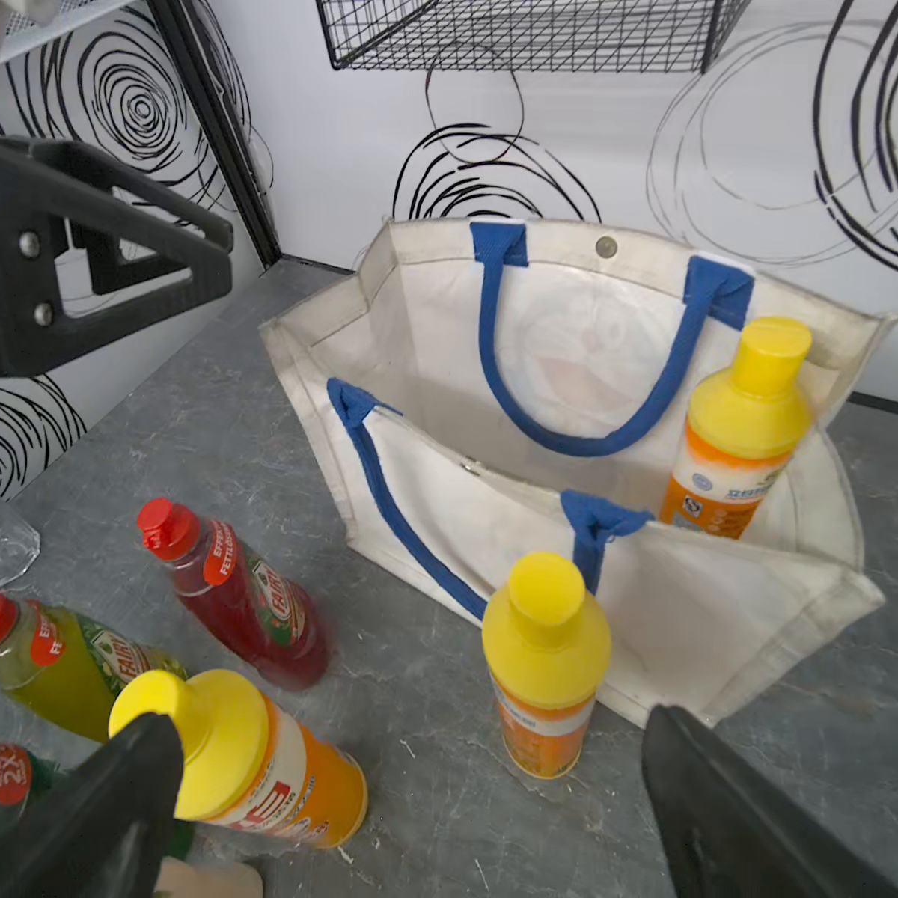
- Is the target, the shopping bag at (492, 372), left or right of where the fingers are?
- Right
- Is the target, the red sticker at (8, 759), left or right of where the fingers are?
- Left
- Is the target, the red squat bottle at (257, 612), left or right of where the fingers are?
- Left
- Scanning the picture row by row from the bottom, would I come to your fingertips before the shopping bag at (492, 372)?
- Yes
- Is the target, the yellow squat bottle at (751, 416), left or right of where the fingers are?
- Right
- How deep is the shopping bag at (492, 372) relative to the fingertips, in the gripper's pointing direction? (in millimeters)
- 345 mm
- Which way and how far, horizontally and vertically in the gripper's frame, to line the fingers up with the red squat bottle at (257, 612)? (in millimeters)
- 107 mm left / 160 mm down
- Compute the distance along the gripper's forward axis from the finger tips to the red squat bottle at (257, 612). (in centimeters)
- 19.7 cm
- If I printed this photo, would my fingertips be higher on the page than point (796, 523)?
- No
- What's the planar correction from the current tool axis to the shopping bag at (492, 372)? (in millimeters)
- 66 mm right / 49 mm down
